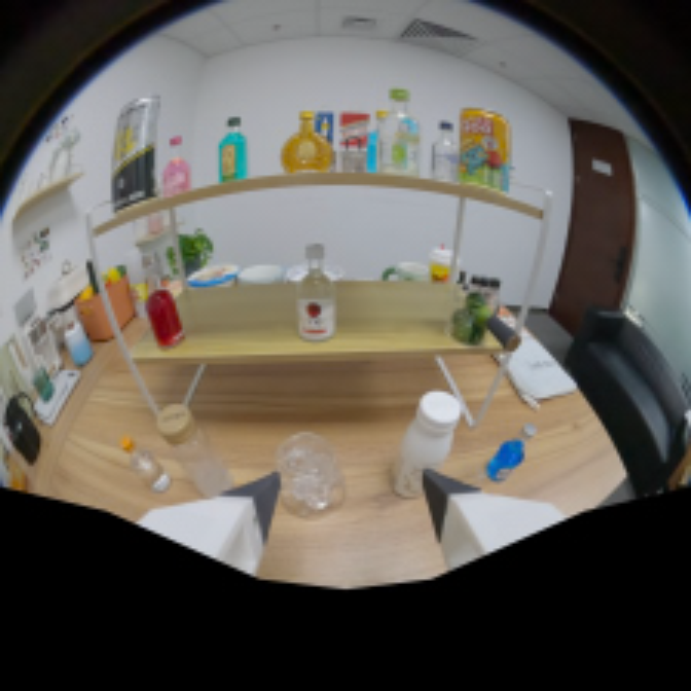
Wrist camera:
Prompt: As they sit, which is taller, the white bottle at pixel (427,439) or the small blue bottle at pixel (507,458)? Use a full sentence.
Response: Of the white bottle at pixel (427,439) and the small blue bottle at pixel (507,458), the white bottle is taller.

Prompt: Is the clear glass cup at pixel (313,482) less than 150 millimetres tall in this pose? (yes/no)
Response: Yes

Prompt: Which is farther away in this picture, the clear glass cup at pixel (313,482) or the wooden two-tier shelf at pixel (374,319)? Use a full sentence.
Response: Seen from the camera, of the clear glass cup at pixel (313,482) and the wooden two-tier shelf at pixel (374,319) the further one is the wooden two-tier shelf.

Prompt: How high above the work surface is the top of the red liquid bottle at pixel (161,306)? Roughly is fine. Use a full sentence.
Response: Measured up from the work surface, the highest point of the red liquid bottle at pixel (161,306) is at 227 millimetres.

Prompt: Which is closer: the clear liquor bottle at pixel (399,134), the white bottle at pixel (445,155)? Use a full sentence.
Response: Between the white bottle at pixel (445,155) and the clear liquor bottle at pixel (399,134), the nearer to the camera turns out to be the clear liquor bottle.

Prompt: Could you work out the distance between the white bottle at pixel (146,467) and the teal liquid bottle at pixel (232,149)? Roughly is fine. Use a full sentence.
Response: The straight-line distance between the white bottle at pixel (146,467) and the teal liquid bottle at pixel (232,149) is 408 millimetres.

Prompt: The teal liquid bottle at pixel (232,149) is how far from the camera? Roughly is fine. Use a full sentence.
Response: The depth of the teal liquid bottle at pixel (232,149) is 241 millimetres.

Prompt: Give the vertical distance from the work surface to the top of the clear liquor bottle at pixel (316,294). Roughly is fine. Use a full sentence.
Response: Measured up from the work surface, the highest point of the clear liquor bottle at pixel (316,294) is at 255 millimetres.

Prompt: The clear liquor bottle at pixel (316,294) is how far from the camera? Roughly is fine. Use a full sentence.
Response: From the look of it, the clear liquor bottle at pixel (316,294) is 253 millimetres from the camera.

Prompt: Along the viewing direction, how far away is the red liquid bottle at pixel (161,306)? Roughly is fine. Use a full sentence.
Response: The z-distance from the camera to the red liquid bottle at pixel (161,306) is 244 millimetres.

